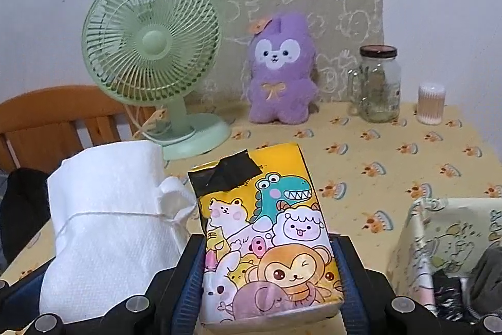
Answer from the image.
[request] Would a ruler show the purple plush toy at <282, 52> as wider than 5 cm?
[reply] Yep.
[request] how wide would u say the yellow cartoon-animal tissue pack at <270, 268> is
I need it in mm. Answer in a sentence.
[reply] The width of the yellow cartoon-animal tissue pack at <270, 268> is 45 mm.
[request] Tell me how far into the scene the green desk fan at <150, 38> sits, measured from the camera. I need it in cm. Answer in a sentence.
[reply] The green desk fan at <150, 38> is at a depth of 39.6 cm.
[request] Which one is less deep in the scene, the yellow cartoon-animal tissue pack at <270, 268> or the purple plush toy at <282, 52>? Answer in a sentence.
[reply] The nearer to the camera, of the yellow cartoon-animal tissue pack at <270, 268> and the purple plush toy at <282, 52>, is the yellow cartoon-animal tissue pack.
